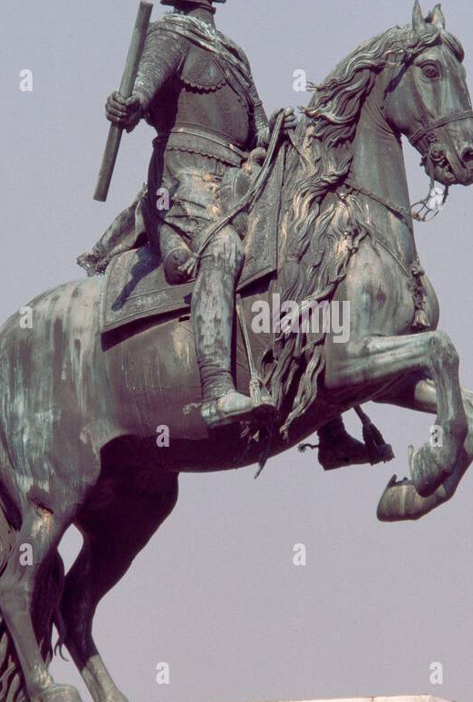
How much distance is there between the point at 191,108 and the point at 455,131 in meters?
1.93

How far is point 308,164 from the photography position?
1797cm

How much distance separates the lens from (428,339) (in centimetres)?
1712

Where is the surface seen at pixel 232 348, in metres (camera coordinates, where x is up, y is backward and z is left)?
(0.01, -17.75, 0.02)

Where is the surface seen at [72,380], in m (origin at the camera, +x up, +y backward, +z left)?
(-0.19, -18.48, 1.03)

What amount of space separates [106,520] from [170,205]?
214cm

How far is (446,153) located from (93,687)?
13.3 ft

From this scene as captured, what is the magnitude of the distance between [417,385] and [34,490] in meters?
2.67

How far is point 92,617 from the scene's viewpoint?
19003 millimetres

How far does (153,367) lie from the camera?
18046 millimetres

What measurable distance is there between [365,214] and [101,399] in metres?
2.04

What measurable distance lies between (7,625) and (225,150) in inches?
130

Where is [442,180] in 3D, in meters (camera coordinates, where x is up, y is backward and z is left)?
(1.03, -17.84, -1.25)

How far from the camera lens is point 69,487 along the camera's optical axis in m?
18.4

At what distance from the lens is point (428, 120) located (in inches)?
701

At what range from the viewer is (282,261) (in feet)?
58.1

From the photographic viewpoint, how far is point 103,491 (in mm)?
18645

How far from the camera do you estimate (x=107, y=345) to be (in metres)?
18.3
